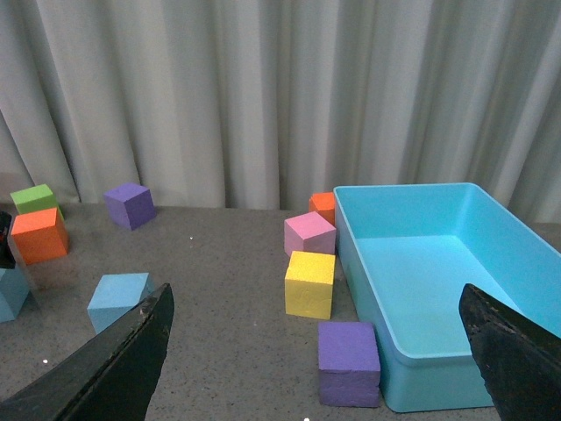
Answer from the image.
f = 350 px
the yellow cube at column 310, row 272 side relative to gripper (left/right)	Right.
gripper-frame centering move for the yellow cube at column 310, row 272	29 millimetres to the right and 216 millimetres down.
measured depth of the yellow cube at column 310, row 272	445 millimetres.
